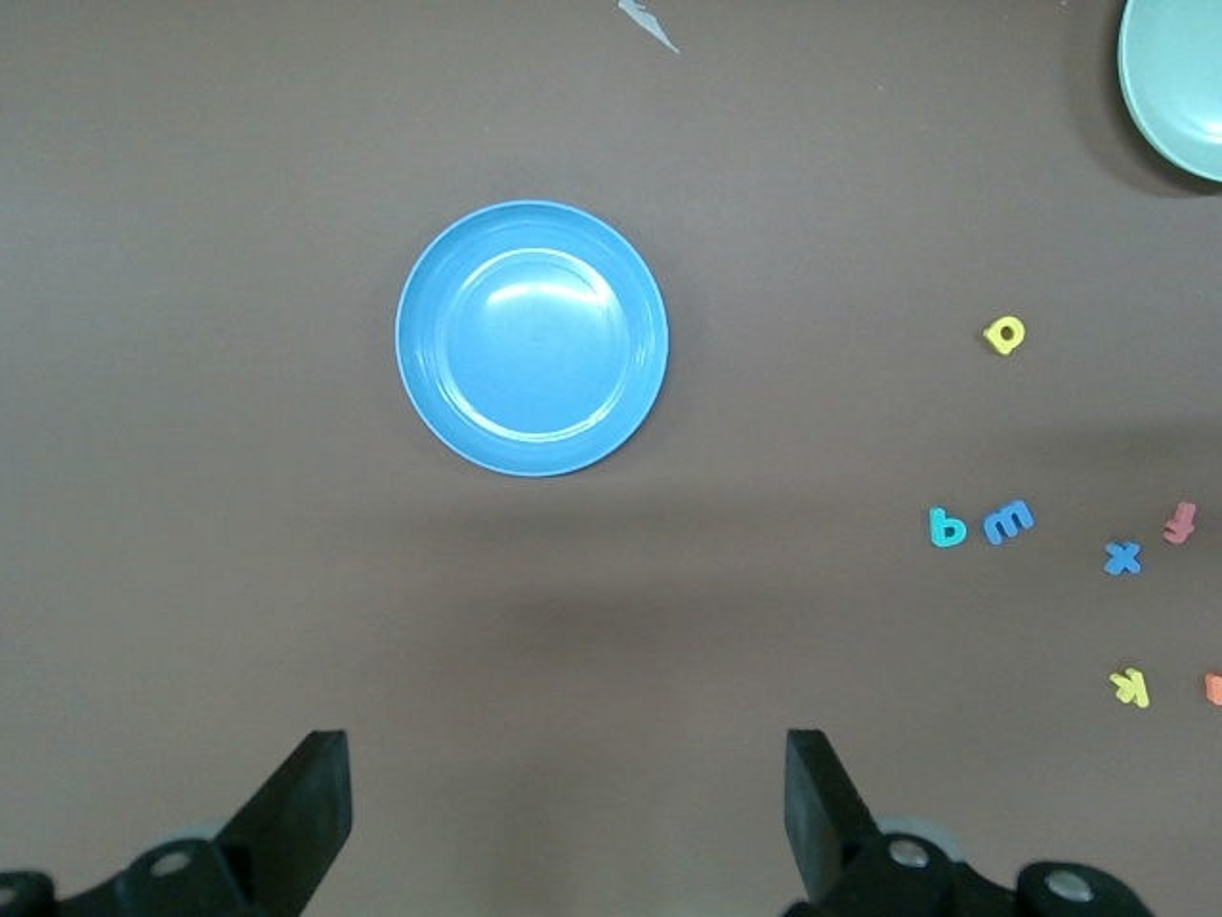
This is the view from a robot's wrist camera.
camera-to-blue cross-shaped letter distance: 58.6 centimeters
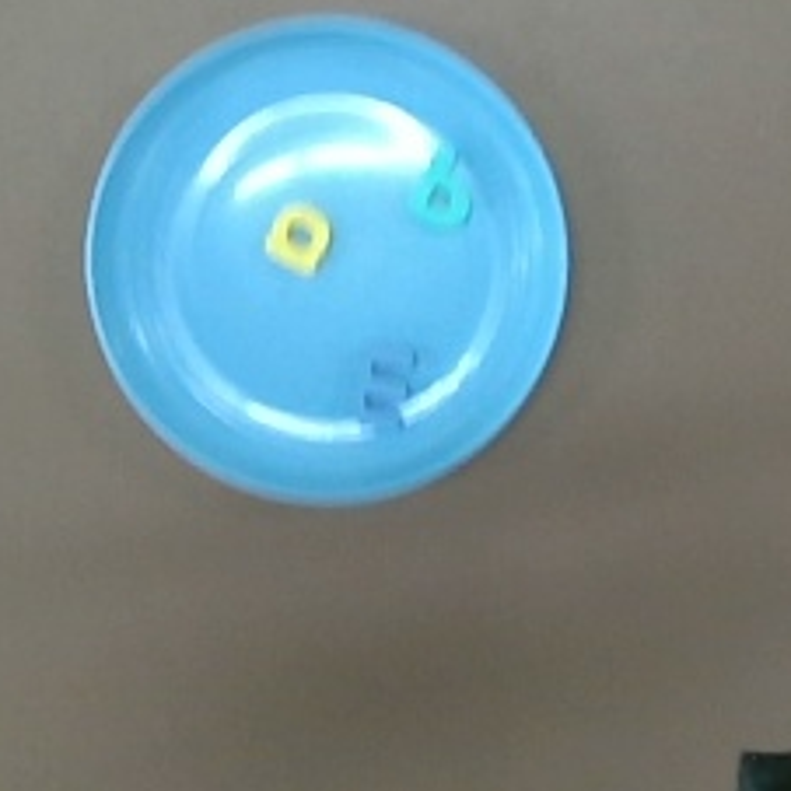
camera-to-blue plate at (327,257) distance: 57.4 centimeters
